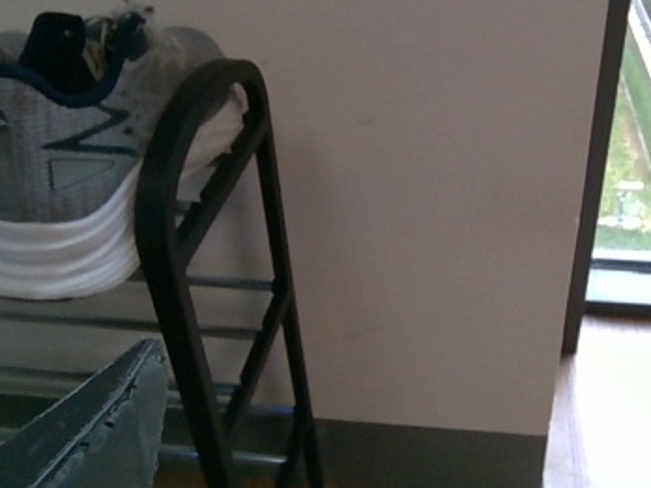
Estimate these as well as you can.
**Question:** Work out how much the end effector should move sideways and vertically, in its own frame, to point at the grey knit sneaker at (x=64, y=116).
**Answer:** 17.6 centimetres to the left and 7.3 centimetres down

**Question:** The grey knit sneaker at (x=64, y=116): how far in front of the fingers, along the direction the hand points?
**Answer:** 24.8 centimetres

